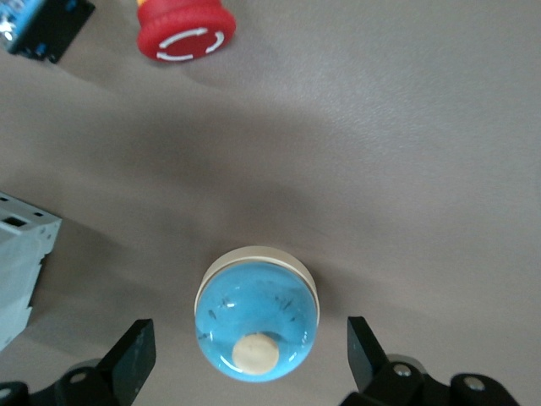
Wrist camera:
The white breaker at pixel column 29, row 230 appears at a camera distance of 6 in.
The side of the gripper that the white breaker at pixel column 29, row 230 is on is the left.
